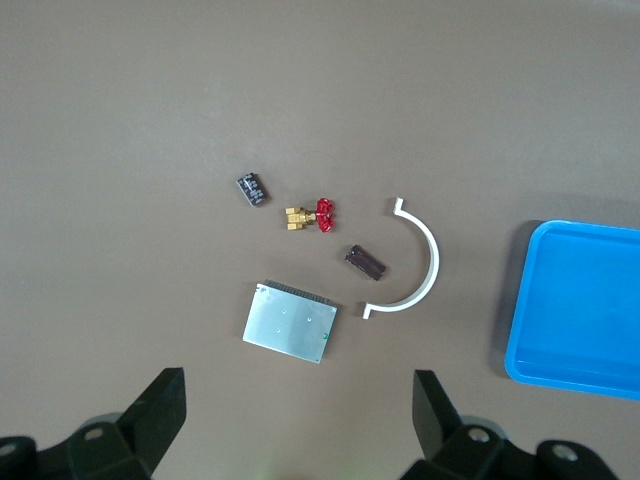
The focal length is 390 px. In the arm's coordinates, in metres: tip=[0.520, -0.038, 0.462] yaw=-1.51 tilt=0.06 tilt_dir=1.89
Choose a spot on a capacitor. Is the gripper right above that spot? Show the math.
Capacitor: at (365, 262)
Spot straight below the gripper: (332, 253)
Gap right in the picture: about 0.051 m
Gap up in the picture: about -0.012 m
Picture right, in the arm's axes = (cos(yaw), sin(yaw)) = (cos(-1.51), sin(-1.51)) = (0.061, -0.998)
Picture up, in the arm's axes = (-sin(yaw), cos(yaw)) = (0.998, 0.061)
Move = gap right * picture right + gap up * picture up = 0.051 * (0.061, -0.998) + (-0.012) * (0.998, 0.061) = (-0.009, -0.052) m
New position = tip + move = (0.520, -0.038) + (-0.009, -0.052) = (0.511, -0.090) m
Distance to move = sqrt((-0.009)^2 + (-0.052)^2) = 0.053 m
Lined up (within 0.02 m)? 0.053 >= 0.02, so no
